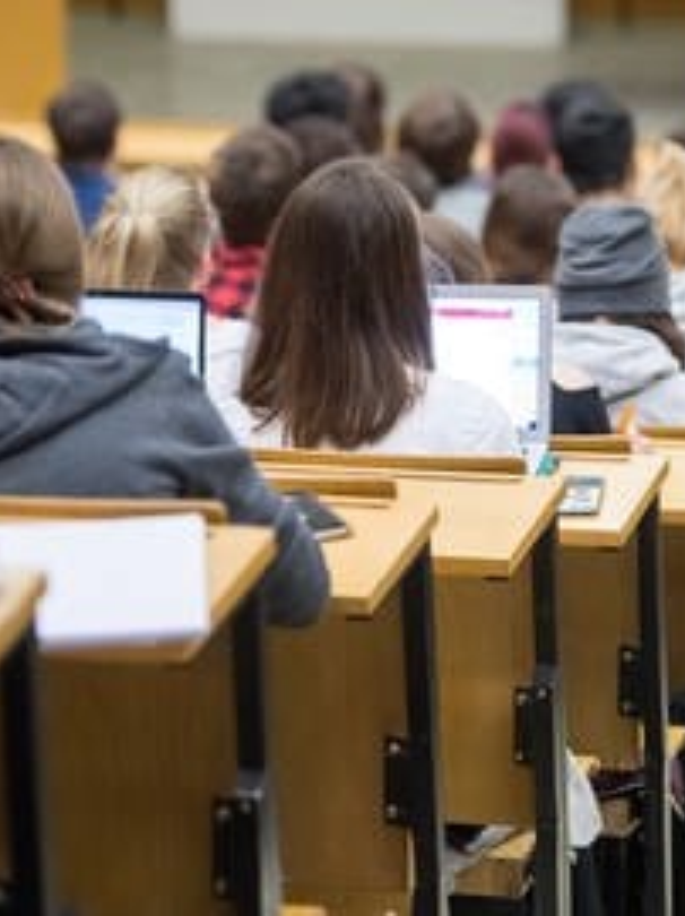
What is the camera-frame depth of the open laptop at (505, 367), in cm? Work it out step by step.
Opposite edges: (532, 285), (534, 471)
Physical size across the line of sight ≈ 27.7 cm
Size in the image = √((534 − 532)² + (471 − 285)²) = 186 px
Focal length ≈ 3360 px
Distance = focal length × physical size ÷ size in the image = 3360 × 27.7 ÷ 186 = 500.4 cm
